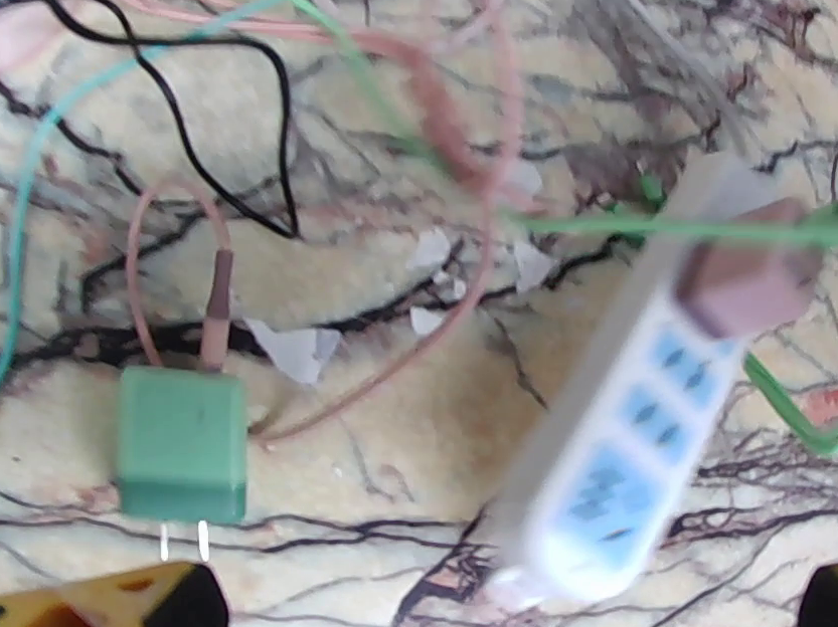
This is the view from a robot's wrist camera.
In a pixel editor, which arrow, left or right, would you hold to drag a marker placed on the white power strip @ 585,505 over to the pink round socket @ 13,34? left
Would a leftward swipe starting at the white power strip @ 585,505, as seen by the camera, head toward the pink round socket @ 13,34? yes
